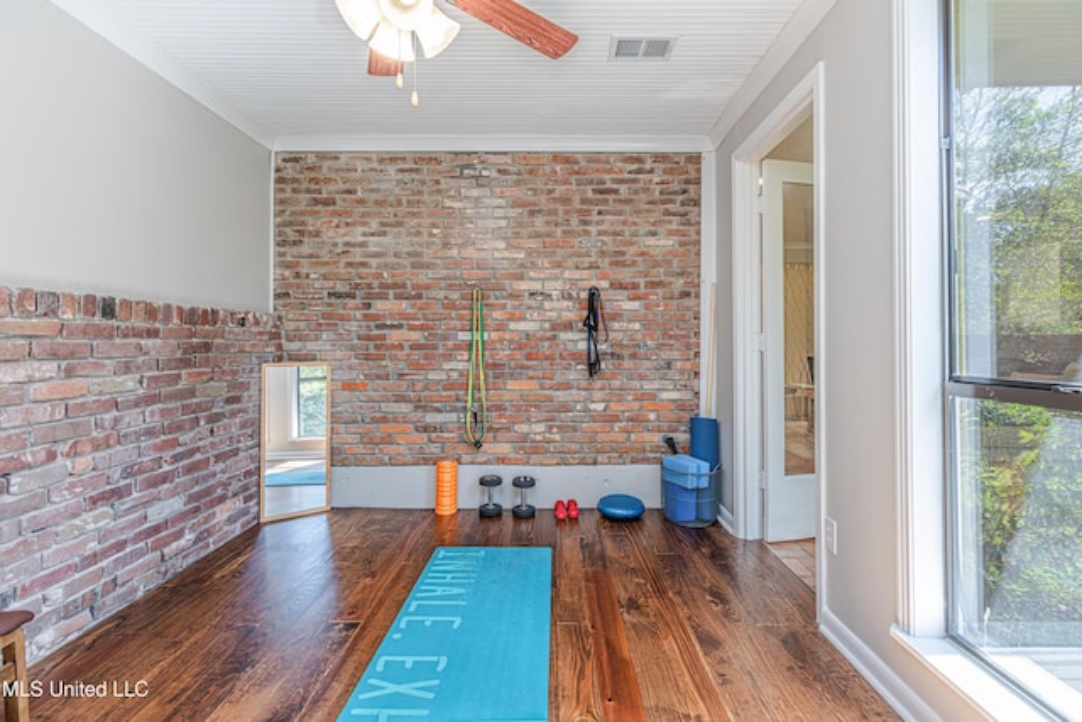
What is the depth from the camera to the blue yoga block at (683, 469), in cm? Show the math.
Edges: (661, 463), (709, 479)
Real size parallel to the image plane ≈ 33.9 cm
Size in pixels = √((709 − 661)² + (479 − 463)²) = 51 px
Focal length ≈ 520 px
Distance = focal length × real size ÷ size in pixels = 520 × 33.9 ÷ 51 = 345.6 cm
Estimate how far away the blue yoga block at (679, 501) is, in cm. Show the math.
Edges: (679, 485), (679, 523)
Real size parallel to the image plane ≈ 25.7 cm
Size in pixels = 523 − 485 = 38 px
Distance = focal length × real size ÷ size in pixels = 520 × 25.7 ÷ 38 = 351.7 cm
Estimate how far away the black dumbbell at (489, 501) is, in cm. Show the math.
Edges: (490, 473), (490, 518)
Real size parallel to the image plane ≈ 31.1 cm
Size in pixels = 518 − 473 = 45 px
Distance = focal length × real size ÷ size in pixels = 520 × 31.1 ÷ 45 = 359.4 cm
